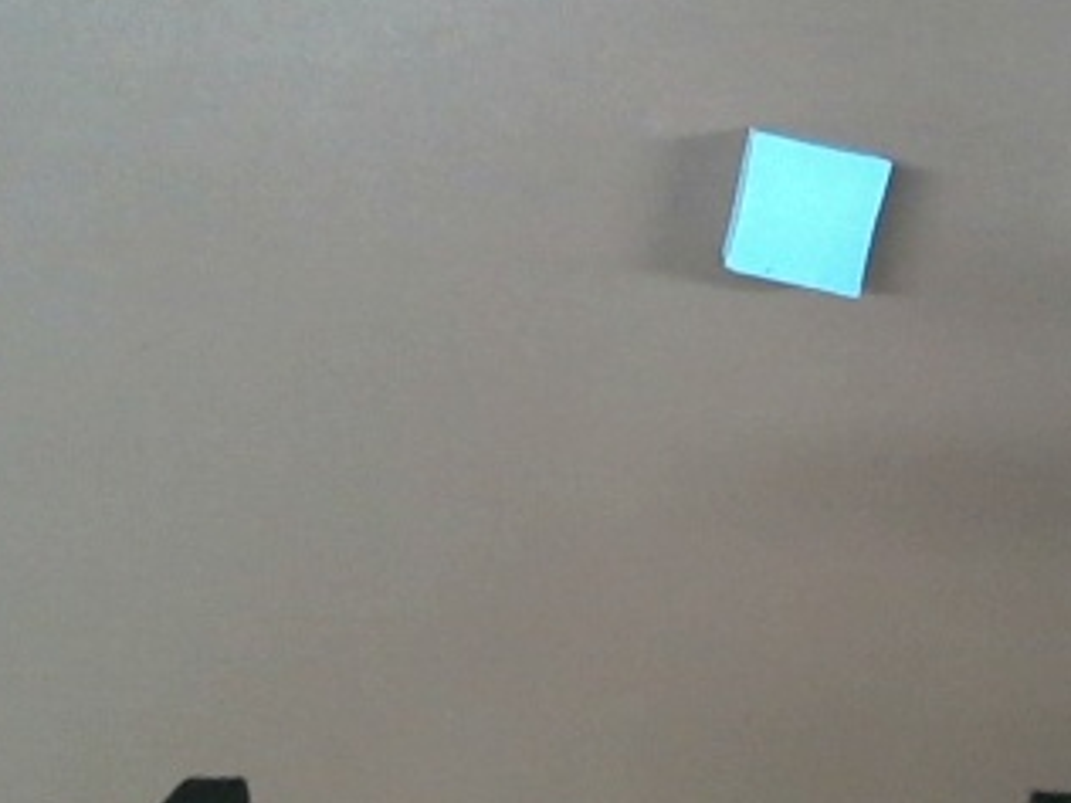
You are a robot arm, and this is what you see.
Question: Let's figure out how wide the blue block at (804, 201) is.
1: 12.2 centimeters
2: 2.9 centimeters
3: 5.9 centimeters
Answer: 3: 5.9 centimeters

